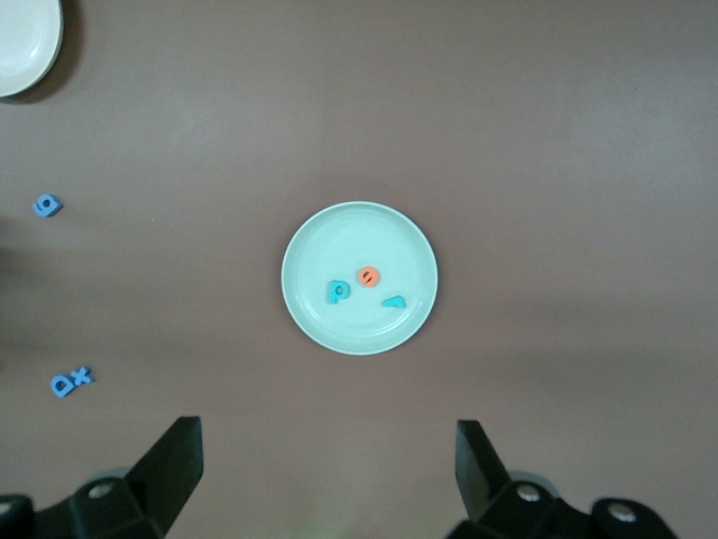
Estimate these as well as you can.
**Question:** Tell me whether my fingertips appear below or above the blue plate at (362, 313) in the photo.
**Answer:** Below.

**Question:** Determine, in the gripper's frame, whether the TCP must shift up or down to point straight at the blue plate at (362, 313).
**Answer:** Down.

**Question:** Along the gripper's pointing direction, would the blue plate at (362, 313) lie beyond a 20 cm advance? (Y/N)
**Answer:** Y.

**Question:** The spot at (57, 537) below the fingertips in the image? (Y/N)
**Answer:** Y.

